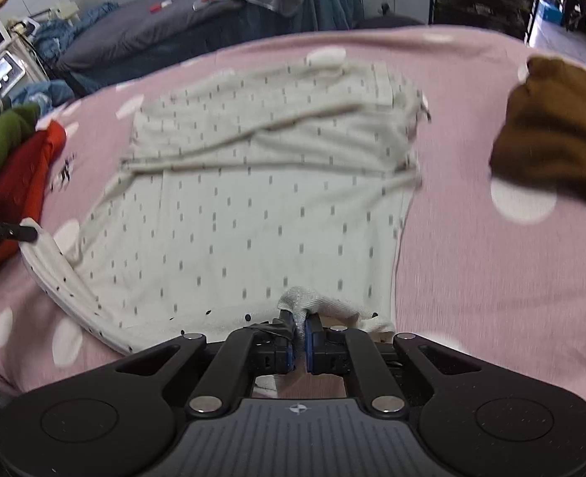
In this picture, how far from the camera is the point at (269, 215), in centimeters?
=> 31.7 centimeters
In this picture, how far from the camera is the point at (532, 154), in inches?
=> 8.4 inches
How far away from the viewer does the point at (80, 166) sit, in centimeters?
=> 48.2 centimeters
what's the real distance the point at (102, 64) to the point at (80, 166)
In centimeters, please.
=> 101.5 centimeters
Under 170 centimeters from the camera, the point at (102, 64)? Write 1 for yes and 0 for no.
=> 1
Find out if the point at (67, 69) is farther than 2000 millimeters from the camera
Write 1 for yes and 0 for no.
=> 0
